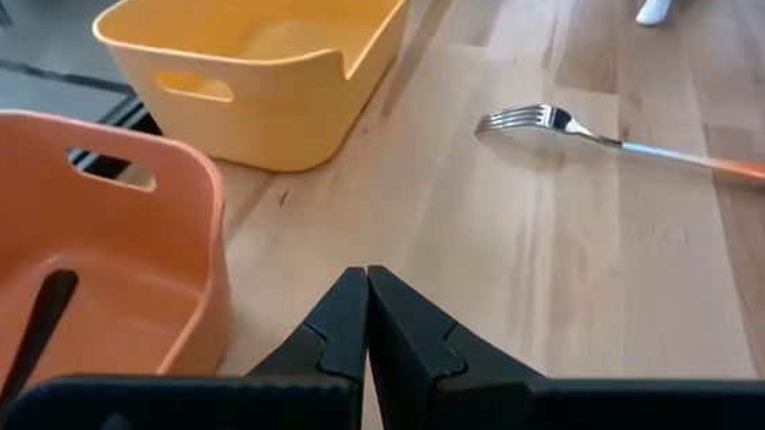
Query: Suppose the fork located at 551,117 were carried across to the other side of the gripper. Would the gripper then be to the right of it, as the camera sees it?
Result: yes
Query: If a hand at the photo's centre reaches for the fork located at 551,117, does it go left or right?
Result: right
